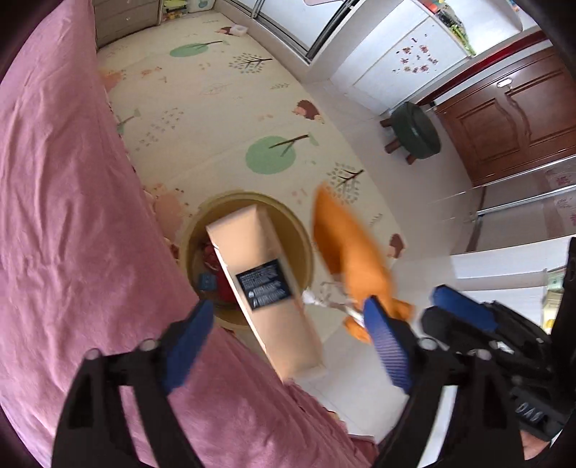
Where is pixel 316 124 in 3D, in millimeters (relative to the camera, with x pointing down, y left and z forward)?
(-535, -126, 902)

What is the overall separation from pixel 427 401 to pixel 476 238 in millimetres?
1729

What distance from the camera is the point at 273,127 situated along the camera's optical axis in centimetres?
81.3

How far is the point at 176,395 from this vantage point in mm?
140

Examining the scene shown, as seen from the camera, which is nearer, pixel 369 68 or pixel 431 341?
pixel 431 341

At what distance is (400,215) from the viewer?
3.473ft

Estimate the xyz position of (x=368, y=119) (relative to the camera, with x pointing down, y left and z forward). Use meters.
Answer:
(-0.716, -0.466, 1.085)

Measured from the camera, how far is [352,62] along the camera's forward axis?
2.748 feet

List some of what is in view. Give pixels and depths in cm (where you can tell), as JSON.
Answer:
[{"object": "gold carton", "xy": [266, 287]}, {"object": "orange cloth pouch", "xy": [349, 255]}, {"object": "round tan bin", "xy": [295, 244], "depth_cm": 52.6}, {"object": "dark green stool", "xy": [414, 131], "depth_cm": 88.7}]

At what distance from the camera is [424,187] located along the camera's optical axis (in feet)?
3.97

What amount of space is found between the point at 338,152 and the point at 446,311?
0.95m

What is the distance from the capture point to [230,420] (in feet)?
0.51

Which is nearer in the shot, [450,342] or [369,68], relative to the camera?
[450,342]

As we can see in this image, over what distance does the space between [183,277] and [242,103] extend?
2.717ft

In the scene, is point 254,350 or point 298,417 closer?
point 298,417

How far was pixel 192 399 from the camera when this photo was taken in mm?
146

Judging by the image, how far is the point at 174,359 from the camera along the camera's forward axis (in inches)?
2.71

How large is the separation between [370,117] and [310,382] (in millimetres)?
1397
